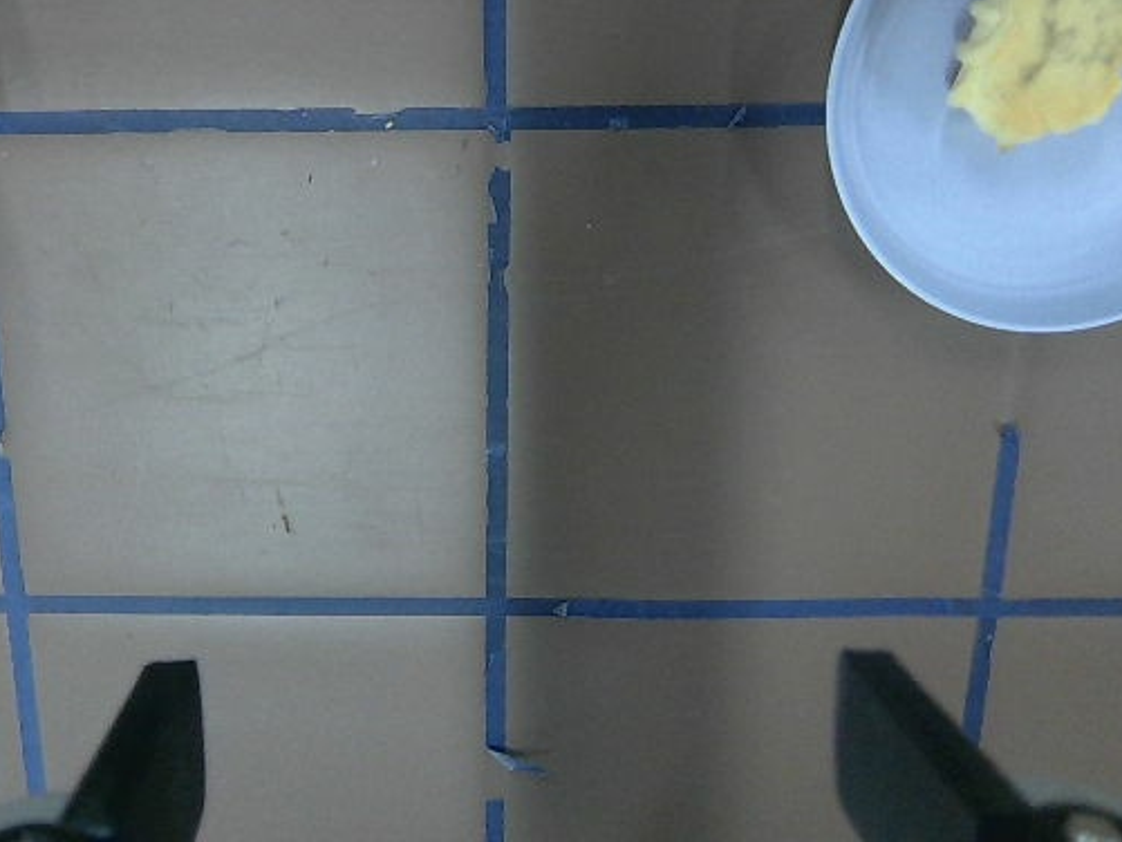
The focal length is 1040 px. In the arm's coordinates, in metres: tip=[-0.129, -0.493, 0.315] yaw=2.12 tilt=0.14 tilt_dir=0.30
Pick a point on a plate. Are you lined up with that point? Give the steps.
Plate: pixel (1008, 240)
Going straight down, the gripper lands at: (481, 263)
Error right in the image ≈ 0.236 m
Error up in the image ≈ 0.012 m
Image right, in the arm's axes = (cos(yaw), sin(yaw)) = (cos(2.12), sin(2.12)) = (-0.522, 0.853)
Image up, in the arm's axes = (-sin(yaw), cos(yaw)) = (-0.853, -0.522)
Move = error right × image right + error up × image up = 0.236 × (-0.522, 0.853) + 0.012 × (-0.853, -0.522) = (-0.133, 0.195) m
Target = tip + move = (-0.129, -0.493) + (-0.133, 0.195) = (-0.262, -0.298) m
Length of the move = √((-0.133)² + 0.195²) = 0.236 m
Lined up (within 0.02 m)? 0.236 ≥ 0.02, so no
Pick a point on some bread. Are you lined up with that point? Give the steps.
Bread: pixel (1060, 14)
Going straight down, the gripper lands at: (481, 263)
Error right in the image ≈ 0.236 m
Error up in the image ≈ 0.109 m
Image right, in the arm's axes = (cos(yaw), sin(yaw)) = (cos(2.12), sin(2.12)) = (-0.522, 0.853)
Image up, in the arm's axes = (-sin(yaw), cos(yaw)) = (-0.853, -0.522)
Move = error right × image right + error up × image up = 0.236 × (-0.522, 0.853) + 0.109 × (-0.853, -0.522) = (-0.216, 0.144) m
Target = tip + move = (-0.129, -0.493) + (-0.216, 0.144) = (-0.345, -0.349) m
Length of the move = √((-0.216)² + 0.144²) = 0.260 m
Lined up (within 0.02 m)? 0.260 ≥ 0.02, so no
